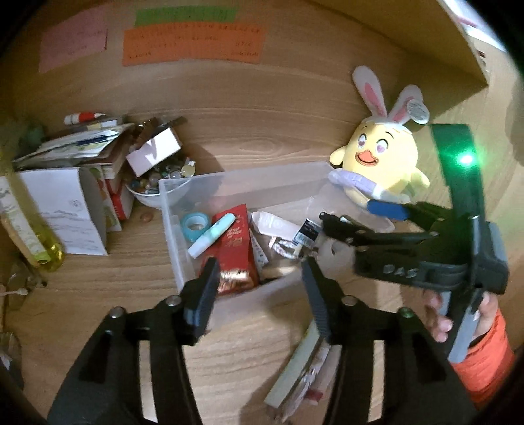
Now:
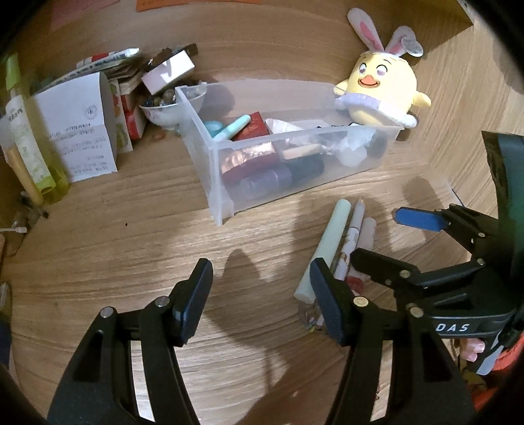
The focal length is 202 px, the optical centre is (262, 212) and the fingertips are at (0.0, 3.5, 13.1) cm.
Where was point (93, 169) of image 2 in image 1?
[85, 248]
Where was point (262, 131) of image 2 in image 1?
[245, 234]
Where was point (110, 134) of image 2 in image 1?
[97, 223]
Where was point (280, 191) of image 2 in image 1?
[257, 303]
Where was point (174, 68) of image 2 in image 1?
[159, 150]
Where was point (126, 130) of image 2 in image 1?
[114, 212]
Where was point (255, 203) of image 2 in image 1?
[233, 317]
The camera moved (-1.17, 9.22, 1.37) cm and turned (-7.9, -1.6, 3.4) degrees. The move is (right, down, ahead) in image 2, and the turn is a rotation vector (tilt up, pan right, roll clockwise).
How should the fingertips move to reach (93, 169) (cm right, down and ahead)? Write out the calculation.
In image 1: (85, 248)
Lens distortion: too large to triangulate
Estimated depth ≈ 19.0 cm
Right of the camera ≈ -22.0 cm
Down from the camera ≈ -5.6 cm
From the fingertips = (right, down, depth) − fingertips = (-22.0, -5.6, 19.0) − (0.0, 3.5, 13.1) = (-22.0, -9.1, 5.9) cm
Between the fingers? no
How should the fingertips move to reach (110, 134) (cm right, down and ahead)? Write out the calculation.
In image 1: (97, 223)
Lens distortion: too large to triangulate
Estimated depth ≈ 17.8 cm
Right of the camera ≈ -18.1 cm
Down from the camera ≈ -9.4 cm
From the fingertips = (right, down, depth) − fingertips = (-18.1, -9.4, 17.8) − (0.0, 3.5, 13.1) = (-18.1, -12.9, 4.7) cm
Between the fingers? no
